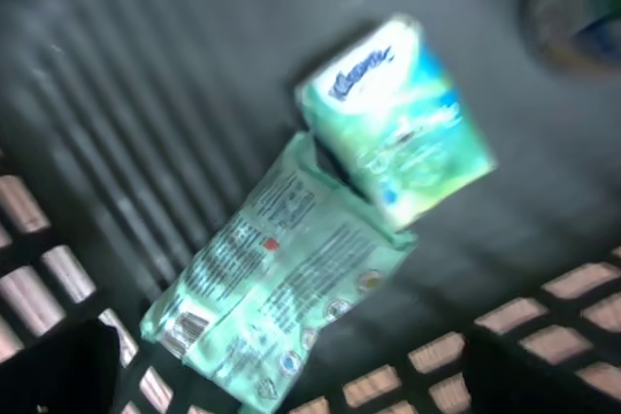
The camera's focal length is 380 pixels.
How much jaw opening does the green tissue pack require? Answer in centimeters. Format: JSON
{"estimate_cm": 5.5}
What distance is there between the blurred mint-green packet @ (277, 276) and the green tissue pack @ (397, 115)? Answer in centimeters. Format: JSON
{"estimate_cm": 8.5}
